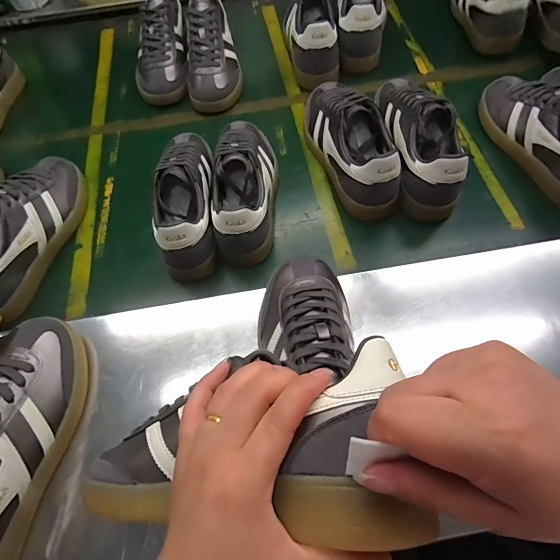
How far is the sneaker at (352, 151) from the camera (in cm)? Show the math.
Opposite edges: (323, 82), (384, 218)
Physical size parallel to the image plane ≈ 21.2 cm
Apparent size = √((384 - 323)² + (218 - 82)²) = 149 px
Focal length ≈ 360 px
Depth = focal length × physical size / apparent size = 360 × 21.2 / 149 = 51.2 cm
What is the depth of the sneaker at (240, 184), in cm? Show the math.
Opposite edges: (249, 122), (238, 266)
Physical size parallel to the image plane ≈ 19.8 cm
Apparent size = √((249 - 238)² + (266 - 122)²) = 144 px
Depth = focal length × physical size / apparent size = 360 × 19.8 / 144 = 49.5 cm
